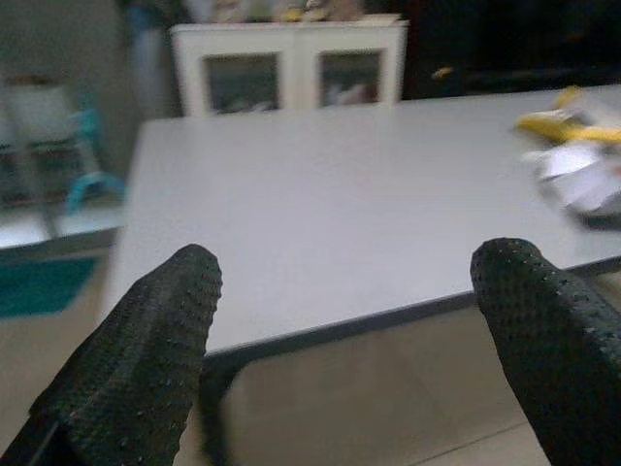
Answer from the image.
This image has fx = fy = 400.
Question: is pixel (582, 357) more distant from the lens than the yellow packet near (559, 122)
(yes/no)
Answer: No.

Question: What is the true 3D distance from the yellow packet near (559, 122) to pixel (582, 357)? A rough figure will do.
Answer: The real-world distance between the yellow packet near (559, 122) and pixel (582, 357) is approximately 66 cm.

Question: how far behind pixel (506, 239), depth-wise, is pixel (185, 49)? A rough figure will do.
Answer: Pixel (185, 49) is more remote from the camera than pixel (506, 239) by 93 cm.

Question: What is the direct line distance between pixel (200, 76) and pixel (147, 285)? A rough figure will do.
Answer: The segment joining pixel (200, 76) and pixel (147, 285) has a length of 112 cm.

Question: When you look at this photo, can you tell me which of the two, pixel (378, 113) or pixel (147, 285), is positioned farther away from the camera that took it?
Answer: Of the pair pixel (378, 113) and pixel (147, 285), the one farther out is pixel (378, 113).

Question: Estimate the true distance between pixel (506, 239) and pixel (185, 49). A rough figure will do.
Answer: distance from pixel (506, 239) to pixel (185, 49) is roughly 111 cm

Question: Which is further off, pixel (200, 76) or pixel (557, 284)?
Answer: Measured from the camera, the farther of pixel (200, 76) and pixel (557, 284) is pixel (200, 76).

